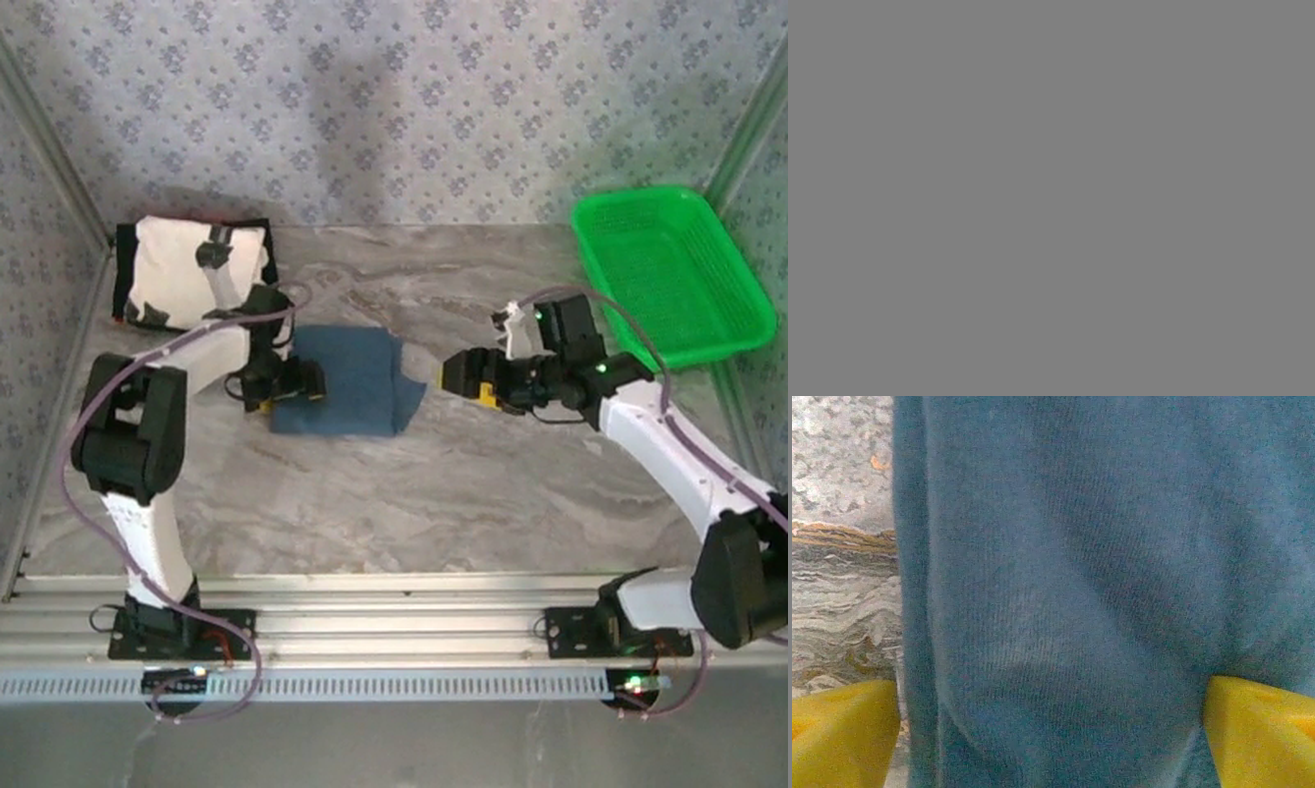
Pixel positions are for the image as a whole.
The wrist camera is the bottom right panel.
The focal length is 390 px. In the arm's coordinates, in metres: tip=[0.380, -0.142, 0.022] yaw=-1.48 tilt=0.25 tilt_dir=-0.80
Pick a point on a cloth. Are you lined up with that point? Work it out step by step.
Cloth: at (1101, 534)
Where the gripper would land: (1052, 698)
Gap right in the picture ~ 0.010 m
Gap up in the picture ~ 0.041 m
Picture right, in the arm's axes = (cos(yaw), sin(yaw)) = (cos(-1.48), sin(-1.48)) = (0.091, -0.996)
Picture up, in the arm's axes = (-sin(yaw), cos(yaw)) = (0.996, 0.091)
Move = gap right * picture right + gap up * picture up = 0.010 * (0.091, -0.996) + 0.041 * (0.996, 0.091) = (0.042, -0.006) m
Goal = tip + move = (0.380, -0.142) + (0.042, -0.006) = (0.422, -0.148) m
Length of the move = sqrt(0.042**2 + (-0.006)**2) = 0.042 m
Lined up (within 0.02 m)? 0.042 >= 0.02, so no
